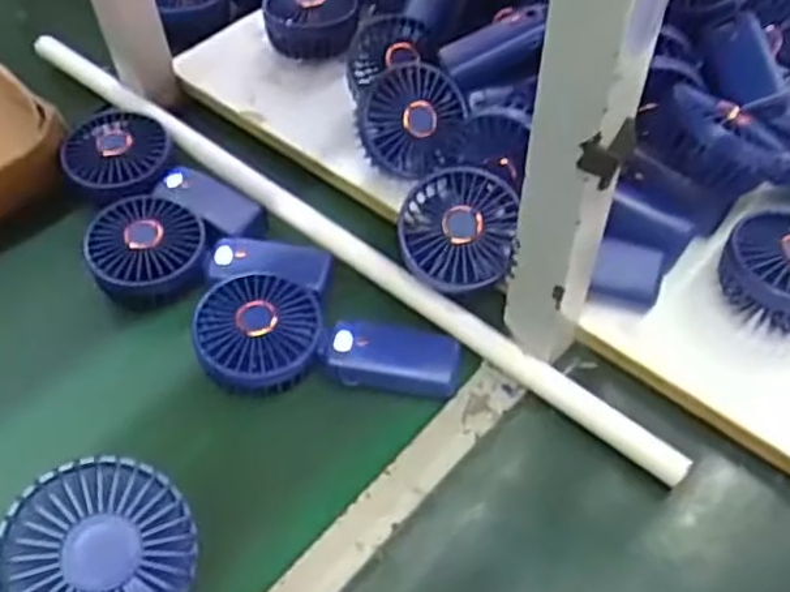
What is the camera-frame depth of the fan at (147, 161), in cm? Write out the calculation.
Opposite edges: (61, 148), (265, 211)
Real span across the line of sight ≈ 17.5 cm
Apparent span = √((265 - 61)² + (211 - 148)²) = 214 px
Focal length ≈ 790 px
Depth = focal length × real span / apparent span = 790 × 17.5 / 214 = 64.6 cm
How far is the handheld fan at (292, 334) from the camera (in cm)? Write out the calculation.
Opposite edges: (191, 334), (459, 344)
Real span across the line of sight ≈ 18.8 cm
Apparent span = √((459 - 191)² + (344 - 334)²) = 268 px
Depth = focal length × real span / apparent span = 790 × 18.8 / 268 = 55.4 cm
